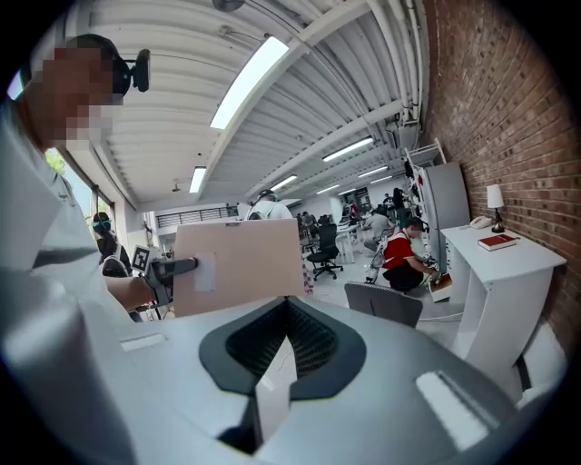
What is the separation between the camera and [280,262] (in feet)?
0.96

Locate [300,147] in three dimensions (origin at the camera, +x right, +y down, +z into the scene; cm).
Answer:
(27.5, -198.1, 298.2)

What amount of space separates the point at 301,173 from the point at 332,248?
2.87 m

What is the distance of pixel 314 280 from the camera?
8.858 feet

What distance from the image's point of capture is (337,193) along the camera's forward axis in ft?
16.69

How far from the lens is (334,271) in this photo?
9.427 feet

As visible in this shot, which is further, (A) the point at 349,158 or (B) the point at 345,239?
(A) the point at 349,158

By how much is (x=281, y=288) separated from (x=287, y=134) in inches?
115.49

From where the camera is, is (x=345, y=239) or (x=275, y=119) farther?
(x=345, y=239)

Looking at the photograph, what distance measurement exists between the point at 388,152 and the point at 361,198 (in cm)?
199.8

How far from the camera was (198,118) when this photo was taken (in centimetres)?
139.2

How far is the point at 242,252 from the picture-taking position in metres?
0.29

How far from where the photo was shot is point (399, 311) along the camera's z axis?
0.48m

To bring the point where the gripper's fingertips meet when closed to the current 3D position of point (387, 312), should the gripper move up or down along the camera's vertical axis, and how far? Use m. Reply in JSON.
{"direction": "down", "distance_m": 0.353}

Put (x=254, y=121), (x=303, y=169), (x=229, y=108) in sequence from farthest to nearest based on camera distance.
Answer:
(x=303, y=169) → (x=254, y=121) → (x=229, y=108)

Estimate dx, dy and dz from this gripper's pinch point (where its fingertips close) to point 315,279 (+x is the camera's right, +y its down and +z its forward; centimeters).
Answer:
(54.7, 95.7, 262.4)

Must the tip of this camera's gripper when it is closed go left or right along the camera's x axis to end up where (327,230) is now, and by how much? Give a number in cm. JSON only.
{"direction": "right", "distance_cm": 79.0}

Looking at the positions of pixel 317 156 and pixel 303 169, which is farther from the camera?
pixel 303 169

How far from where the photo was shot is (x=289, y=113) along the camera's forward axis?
1814mm

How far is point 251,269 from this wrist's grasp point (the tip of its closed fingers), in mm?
195

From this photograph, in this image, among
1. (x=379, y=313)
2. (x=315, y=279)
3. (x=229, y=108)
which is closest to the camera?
(x=379, y=313)

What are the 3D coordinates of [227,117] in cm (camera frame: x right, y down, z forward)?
(-71.3, -130.2, 123.8)

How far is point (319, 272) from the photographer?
9.366ft

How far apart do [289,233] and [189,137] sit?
2.59 m

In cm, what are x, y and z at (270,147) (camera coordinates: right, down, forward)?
(-42.1, -181.2, 271.9)

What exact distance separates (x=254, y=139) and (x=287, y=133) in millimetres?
646

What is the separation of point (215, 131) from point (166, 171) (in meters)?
1.54
